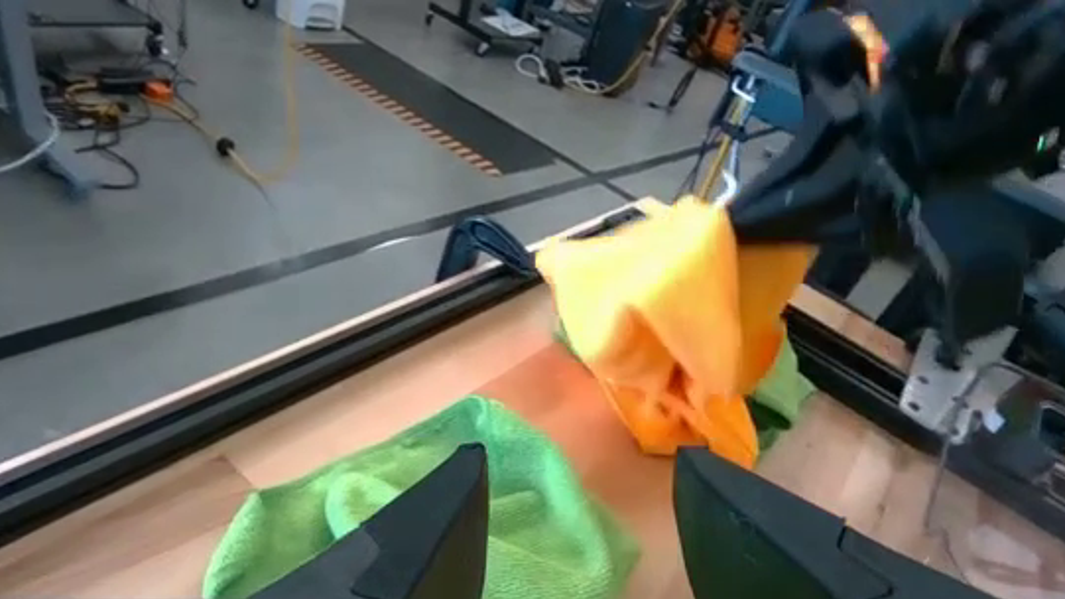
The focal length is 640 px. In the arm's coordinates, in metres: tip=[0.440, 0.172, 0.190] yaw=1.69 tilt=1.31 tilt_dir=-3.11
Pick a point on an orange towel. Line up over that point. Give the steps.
Orange towel: pixel (678, 335)
Where the gripper would land: below the picture
Gap right in the picture ≈ 0.089 m
Gap up in the picture ≈ 0.184 m
Picture right, in the arm's axes = (cos(yaw), sin(yaw)) = (cos(1.69), sin(1.69)) = (-0.119, 0.993)
Picture up, in the arm's axes = (-sin(yaw), cos(yaw)) = (-0.993, -0.119)
Move = gap right × picture right + gap up × picture up = 0.089 × (-0.119, 0.993) + 0.184 × (-0.993, -0.119) = (-0.193, 0.066) m
Target = tip + move = (0.440, 0.172) + (-0.193, 0.066) = (0.247, 0.238) m
Length of the move = √((-0.193)² + 0.066²) = 0.204 m
Lined up to begin with (within 0.02 m)? 0.204 ≥ 0.02, so no
